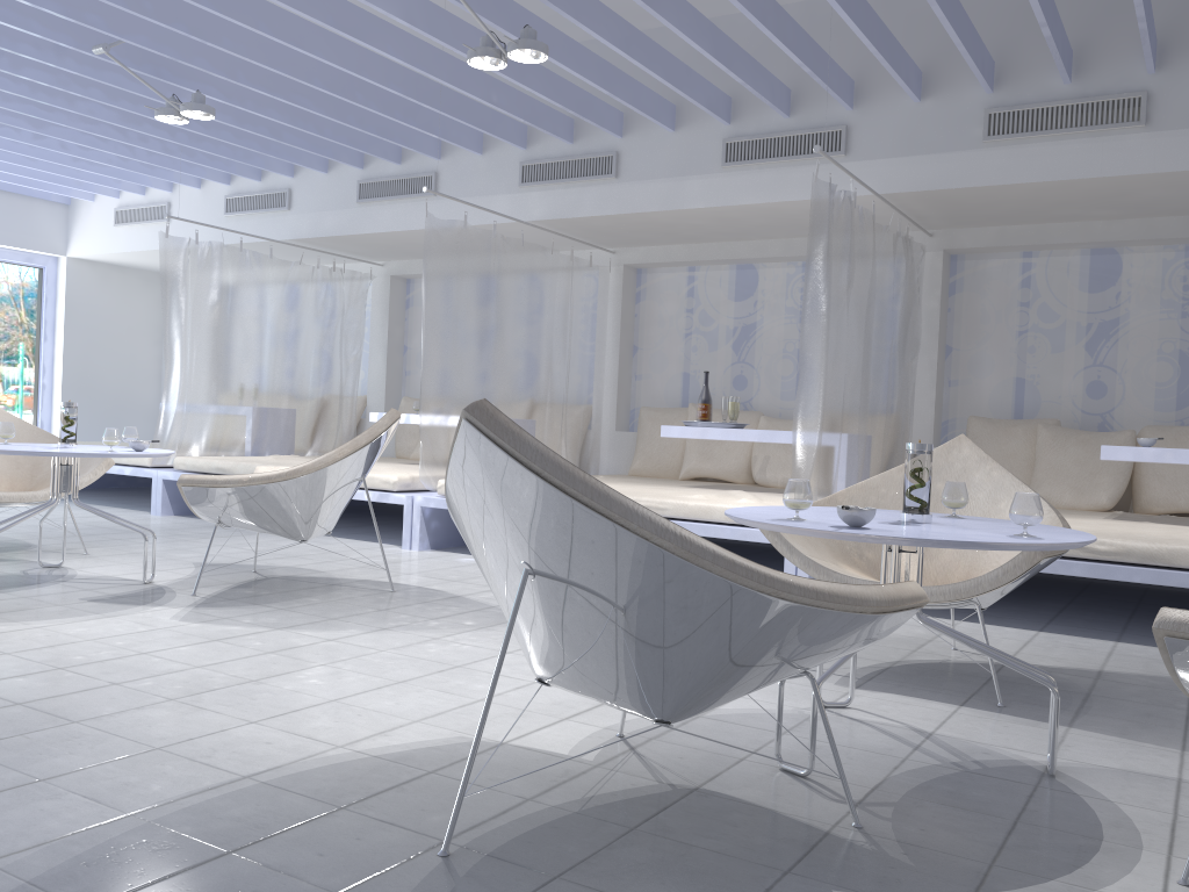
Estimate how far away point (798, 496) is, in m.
2.281
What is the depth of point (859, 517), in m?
2.176
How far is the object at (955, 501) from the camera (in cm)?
264.3
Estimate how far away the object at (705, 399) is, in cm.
585.3
